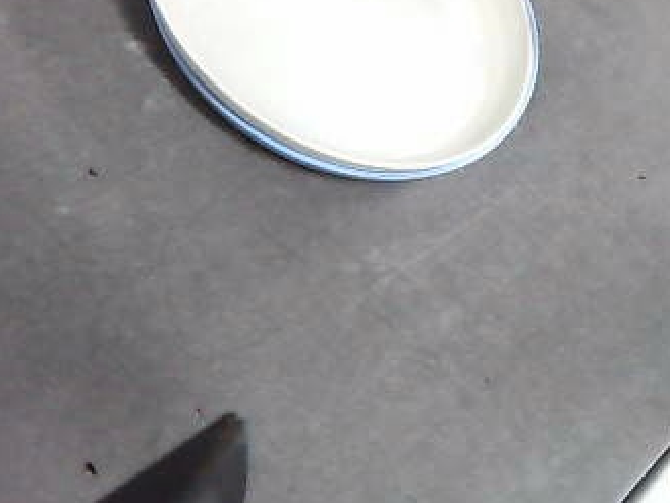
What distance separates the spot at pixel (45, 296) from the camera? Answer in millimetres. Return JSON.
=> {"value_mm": 378}
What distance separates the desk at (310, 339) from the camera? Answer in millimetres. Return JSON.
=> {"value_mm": 403}
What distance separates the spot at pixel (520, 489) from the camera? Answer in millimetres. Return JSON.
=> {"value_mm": 402}
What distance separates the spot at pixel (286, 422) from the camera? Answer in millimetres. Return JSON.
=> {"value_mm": 385}
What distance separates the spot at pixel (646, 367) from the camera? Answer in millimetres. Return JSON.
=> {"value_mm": 448}
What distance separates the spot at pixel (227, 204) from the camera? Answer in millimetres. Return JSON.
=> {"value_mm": 418}
